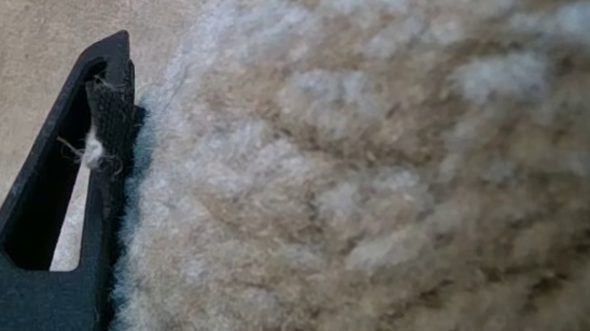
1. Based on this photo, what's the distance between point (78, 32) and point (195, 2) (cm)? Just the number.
11
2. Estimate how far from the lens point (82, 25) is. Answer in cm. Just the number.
50
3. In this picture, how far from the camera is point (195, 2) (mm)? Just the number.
453
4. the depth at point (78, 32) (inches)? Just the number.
20
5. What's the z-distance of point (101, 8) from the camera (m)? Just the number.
0.49
